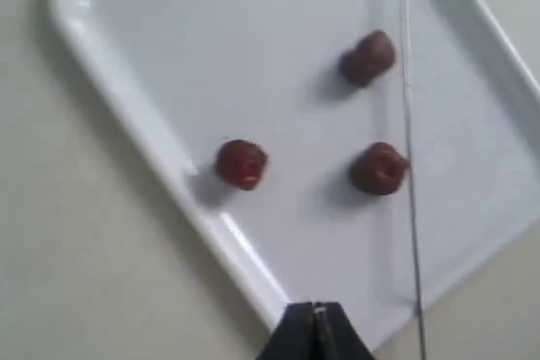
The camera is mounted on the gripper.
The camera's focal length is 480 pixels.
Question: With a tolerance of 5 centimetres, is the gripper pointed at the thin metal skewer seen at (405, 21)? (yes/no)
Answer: no

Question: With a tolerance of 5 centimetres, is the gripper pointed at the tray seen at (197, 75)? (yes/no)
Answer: no

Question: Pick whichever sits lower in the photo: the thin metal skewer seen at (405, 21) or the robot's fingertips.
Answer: the robot's fingertips

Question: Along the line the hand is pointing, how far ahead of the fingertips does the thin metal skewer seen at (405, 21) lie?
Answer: 7.2 inches

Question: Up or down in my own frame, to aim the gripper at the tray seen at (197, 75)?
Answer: up

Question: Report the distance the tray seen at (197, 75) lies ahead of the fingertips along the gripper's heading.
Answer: 6.3 inches

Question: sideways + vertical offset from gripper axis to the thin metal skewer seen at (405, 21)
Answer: right 2.0 inches, then up 3.0 inches

